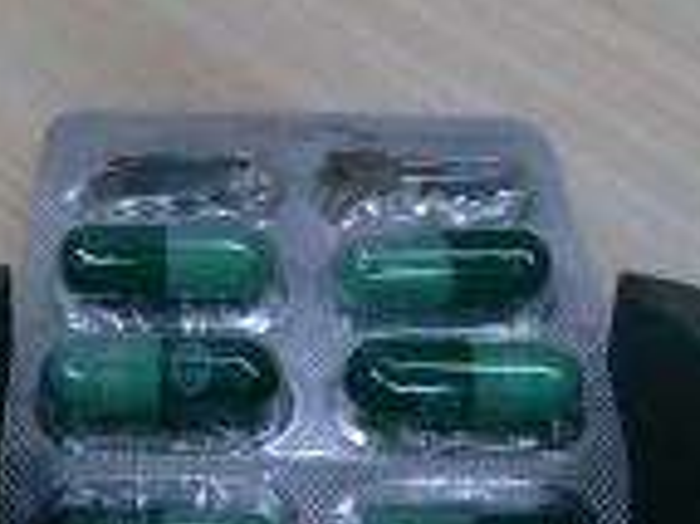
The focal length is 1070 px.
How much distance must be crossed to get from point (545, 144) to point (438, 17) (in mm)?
37

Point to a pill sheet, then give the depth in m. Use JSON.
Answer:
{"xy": [305, 487], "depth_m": 0.079}

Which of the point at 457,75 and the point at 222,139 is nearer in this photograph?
the point at 222,139

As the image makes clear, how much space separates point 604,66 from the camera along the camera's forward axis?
129mm

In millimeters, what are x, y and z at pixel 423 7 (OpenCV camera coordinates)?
(8, -30, 129)

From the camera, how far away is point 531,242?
0.289ft

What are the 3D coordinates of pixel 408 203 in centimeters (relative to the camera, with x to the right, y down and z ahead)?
(0.5, -0.5, 9.2)

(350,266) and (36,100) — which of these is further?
(36,100)

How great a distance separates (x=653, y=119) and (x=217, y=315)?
0.212 ft

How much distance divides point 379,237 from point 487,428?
17 millimetres

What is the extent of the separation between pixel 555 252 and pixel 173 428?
3.5 cm

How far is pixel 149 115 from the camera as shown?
9.4cm

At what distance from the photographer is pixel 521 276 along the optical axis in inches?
3.42

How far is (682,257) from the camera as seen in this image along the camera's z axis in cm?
12.0

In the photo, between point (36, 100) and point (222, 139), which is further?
point (36, 100)

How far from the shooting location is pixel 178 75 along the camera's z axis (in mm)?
121

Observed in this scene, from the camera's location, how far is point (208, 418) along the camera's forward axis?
79 millimetres

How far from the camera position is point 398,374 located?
81 mm
